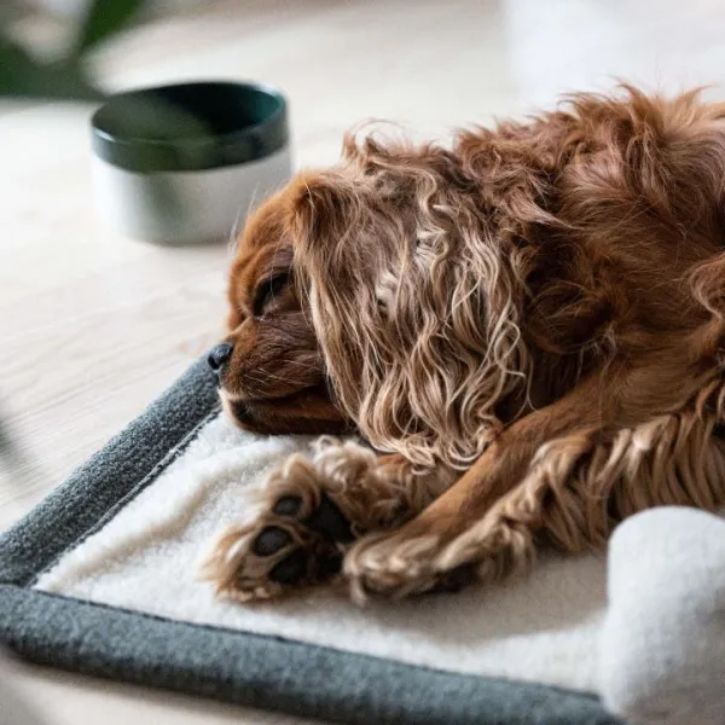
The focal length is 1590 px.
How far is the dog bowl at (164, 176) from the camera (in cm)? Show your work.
Endpoints: (94, 162), (292, 162)
True span ≈ 14.9 cm
Span in pixels = 292 - 94 = 198 px
Depth = focal length * true span / span in pixels = 1590 * 14.9 / 198 = 119.7 cm
